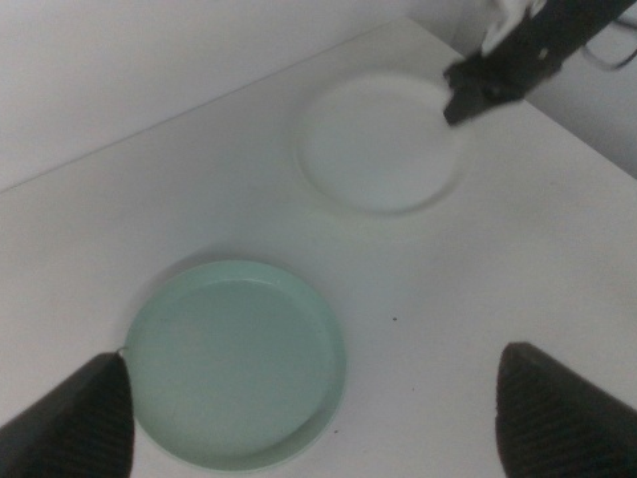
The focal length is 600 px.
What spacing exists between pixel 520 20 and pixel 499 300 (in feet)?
0.841

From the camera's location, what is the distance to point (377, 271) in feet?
1.956

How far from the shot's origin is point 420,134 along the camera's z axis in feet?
2.327

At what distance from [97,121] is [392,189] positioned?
1.054 ft

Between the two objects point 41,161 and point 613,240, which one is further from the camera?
point 613,240

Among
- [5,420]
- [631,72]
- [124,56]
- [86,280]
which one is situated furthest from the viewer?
[631,72]

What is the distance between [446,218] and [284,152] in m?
0.194

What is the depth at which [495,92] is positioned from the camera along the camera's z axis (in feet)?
1.771

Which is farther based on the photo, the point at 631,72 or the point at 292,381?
the point at 631,72

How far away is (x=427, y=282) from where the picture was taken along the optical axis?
0.595m

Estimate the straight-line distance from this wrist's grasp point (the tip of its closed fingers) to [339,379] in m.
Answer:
0.404

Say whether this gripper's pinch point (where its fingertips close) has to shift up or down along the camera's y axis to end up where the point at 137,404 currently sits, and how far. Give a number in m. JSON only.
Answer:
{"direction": "down", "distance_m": 0.105}

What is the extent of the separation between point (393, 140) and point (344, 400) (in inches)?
12.82

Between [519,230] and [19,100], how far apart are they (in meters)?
0.514

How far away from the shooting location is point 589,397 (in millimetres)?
94

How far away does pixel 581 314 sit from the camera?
0.594 metres

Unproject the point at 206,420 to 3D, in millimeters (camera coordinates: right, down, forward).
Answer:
(-91, 147, 484)

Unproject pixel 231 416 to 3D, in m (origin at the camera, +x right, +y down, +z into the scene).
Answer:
(-0.071, 0.145, 0.488)

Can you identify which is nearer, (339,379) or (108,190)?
(339,379)

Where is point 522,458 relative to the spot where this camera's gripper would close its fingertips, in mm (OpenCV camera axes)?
(36, 10, -11)

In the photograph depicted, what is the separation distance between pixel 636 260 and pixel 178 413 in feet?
1.600

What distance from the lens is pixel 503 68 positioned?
531mm

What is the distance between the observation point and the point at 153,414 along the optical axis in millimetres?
480

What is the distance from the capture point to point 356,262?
60.0cm

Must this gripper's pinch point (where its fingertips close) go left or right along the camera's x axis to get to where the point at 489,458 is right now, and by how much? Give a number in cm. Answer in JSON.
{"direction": "right", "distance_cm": 13.9}

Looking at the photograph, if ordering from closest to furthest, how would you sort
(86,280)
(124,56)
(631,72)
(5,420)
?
(5,420), (86,280), (124,56), (631,72)

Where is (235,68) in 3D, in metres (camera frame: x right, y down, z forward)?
(-0.098, -0.203, 0.712)
